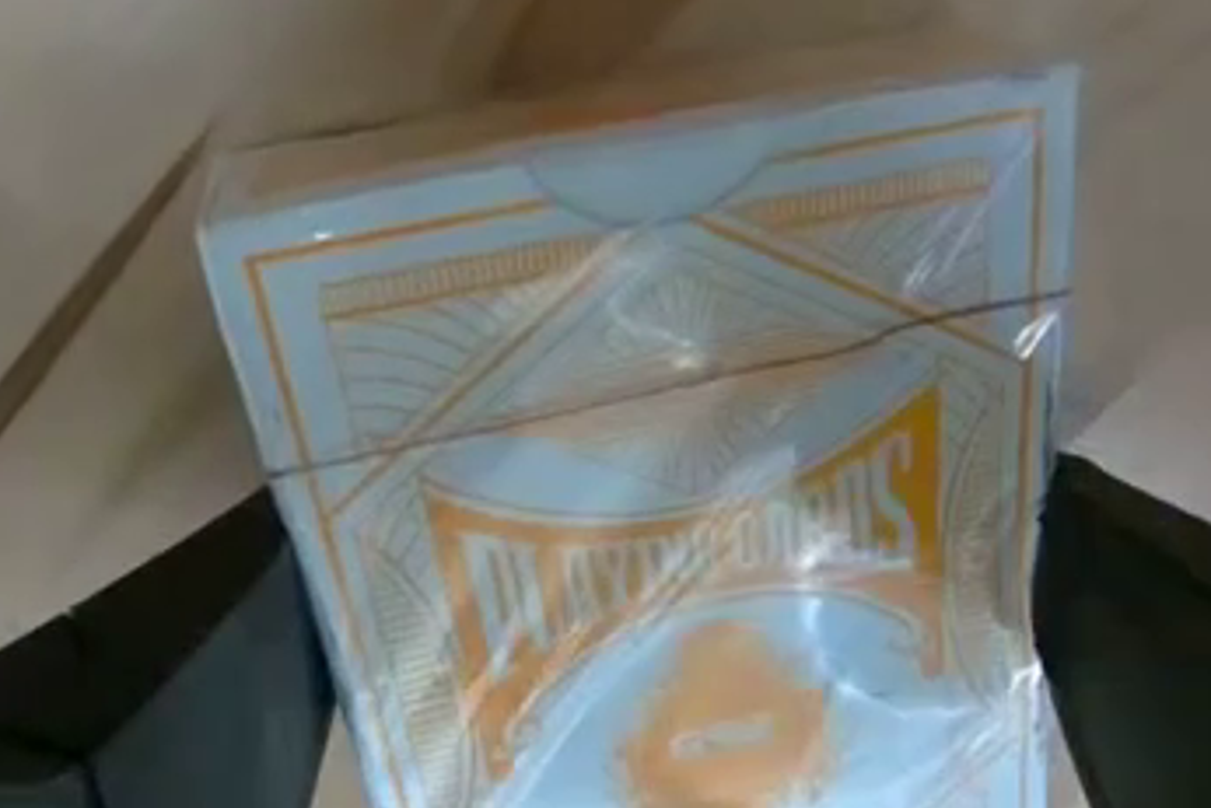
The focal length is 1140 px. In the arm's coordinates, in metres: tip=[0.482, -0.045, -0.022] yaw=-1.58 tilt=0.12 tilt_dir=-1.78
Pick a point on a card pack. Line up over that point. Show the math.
Card pack: pixel (652, 498)
Where the gripper would land: (697, 521)
Error right in the image ≈ -0.009 m
Error up in the image ≈ 0.018 m
Image right, in the arm's axes = (cos(yaw), sin(yaw)) = (cos(-1.58), sin(-1.58)) = (-0.009, -1.000)
Image up, in the arm's axes = (-sin(yaw), cos(yaw)) = (1.000, -0.009)
Move = error right * image right + error up * image up = -0.009 * (-0.009, -1.000) + 0.018 * (1.000, -0.009) = (0.018, 0.009) m
Target = tip + move = (0.482, -0.045) + (0.018, 0.009) = (0.500, -0.036) m
Length of the move = sqrt(0.018^2 + 0.009^2) = 0.02012 m
Lined up before moving (within 0.02 m)? 0.02012 >= 0.02, so no
